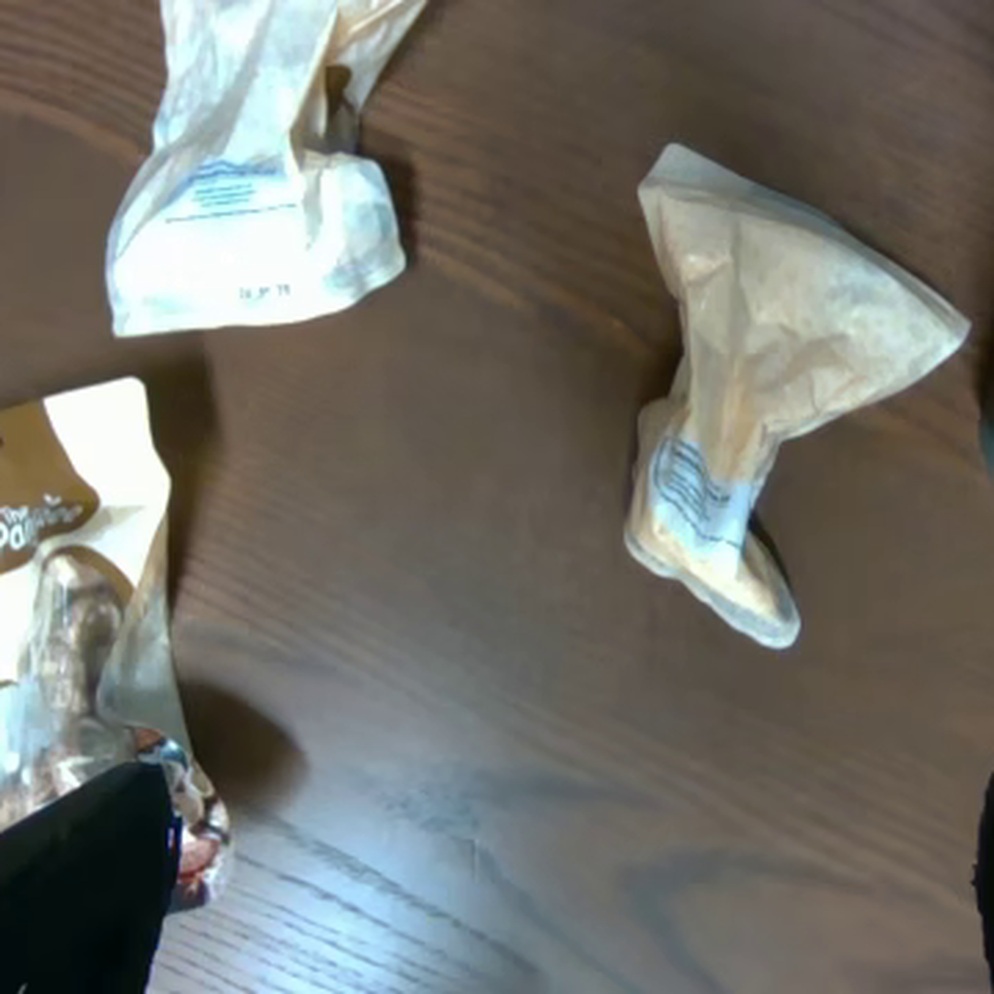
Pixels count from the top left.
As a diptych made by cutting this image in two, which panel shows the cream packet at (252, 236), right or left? Left.
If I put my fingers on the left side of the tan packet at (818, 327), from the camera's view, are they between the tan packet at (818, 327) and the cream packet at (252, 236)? Yes.
